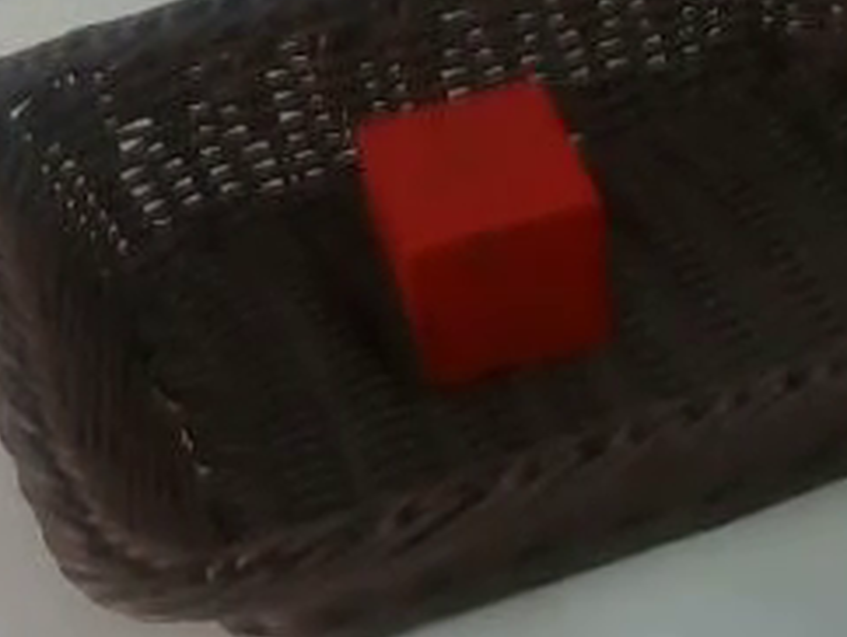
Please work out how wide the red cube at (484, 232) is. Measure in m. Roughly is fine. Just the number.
0.05
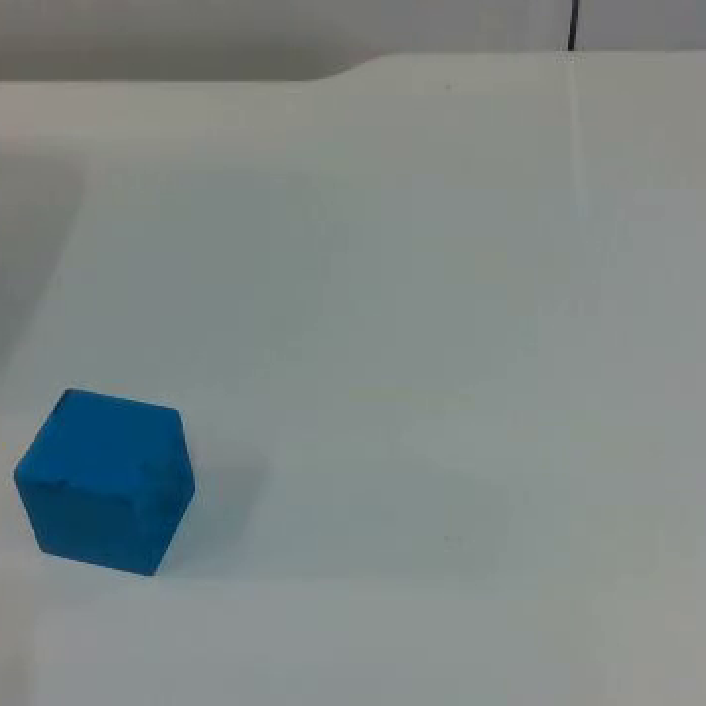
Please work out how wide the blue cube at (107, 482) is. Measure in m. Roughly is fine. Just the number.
0.07
